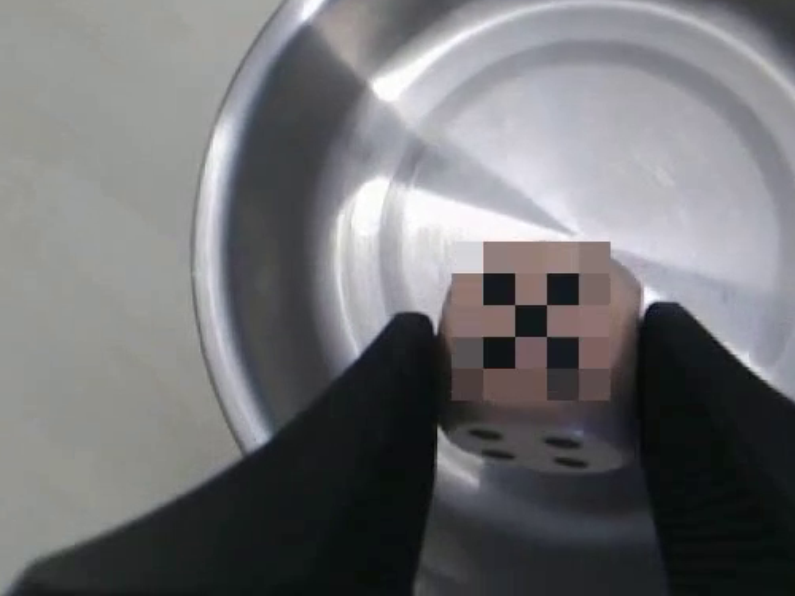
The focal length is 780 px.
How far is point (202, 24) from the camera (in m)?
0.246
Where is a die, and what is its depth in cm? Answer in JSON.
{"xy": [541, 313], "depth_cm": 11.2}
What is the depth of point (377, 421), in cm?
8.4
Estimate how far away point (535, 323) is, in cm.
11.2
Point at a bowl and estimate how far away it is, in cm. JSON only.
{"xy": [643, 54], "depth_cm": 22.3}
